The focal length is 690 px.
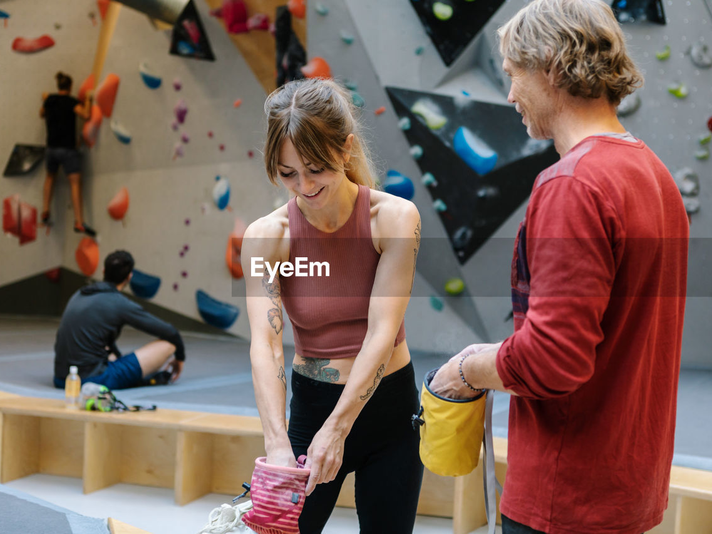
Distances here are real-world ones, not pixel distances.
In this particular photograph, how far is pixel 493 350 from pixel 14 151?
749cm

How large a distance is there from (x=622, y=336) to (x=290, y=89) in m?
0.77

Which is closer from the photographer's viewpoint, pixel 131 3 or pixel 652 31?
pixel 652 31

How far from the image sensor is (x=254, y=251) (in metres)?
1.49

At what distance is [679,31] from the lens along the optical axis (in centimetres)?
450

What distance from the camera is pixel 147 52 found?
256 inches

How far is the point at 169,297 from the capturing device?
21.4 feet

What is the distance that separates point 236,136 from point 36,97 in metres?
2.79

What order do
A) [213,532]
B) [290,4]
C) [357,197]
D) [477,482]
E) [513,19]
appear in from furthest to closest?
[290,4]
[477,482]
[213,532]
[357,197]
[513,19]

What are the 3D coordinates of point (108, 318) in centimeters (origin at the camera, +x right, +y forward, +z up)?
(-136, 378, -29)

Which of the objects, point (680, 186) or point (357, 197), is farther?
point (680, 186)

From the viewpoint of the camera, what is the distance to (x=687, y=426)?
308 cm

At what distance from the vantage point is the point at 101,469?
3.15m

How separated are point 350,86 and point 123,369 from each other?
265 cm

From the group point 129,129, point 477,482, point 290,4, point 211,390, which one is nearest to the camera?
point 477,482

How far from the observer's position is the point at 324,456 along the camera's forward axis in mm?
1325

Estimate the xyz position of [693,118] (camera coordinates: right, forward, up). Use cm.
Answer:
(221, 452, 98)

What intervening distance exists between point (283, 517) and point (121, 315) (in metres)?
2.81

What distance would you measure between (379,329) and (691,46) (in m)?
4.07

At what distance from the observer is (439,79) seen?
496 centimetres

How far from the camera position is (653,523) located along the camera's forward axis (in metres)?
0.99

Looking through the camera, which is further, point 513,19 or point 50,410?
point 50,410

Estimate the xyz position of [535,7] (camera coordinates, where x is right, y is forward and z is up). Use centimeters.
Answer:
(25, 96, 36)
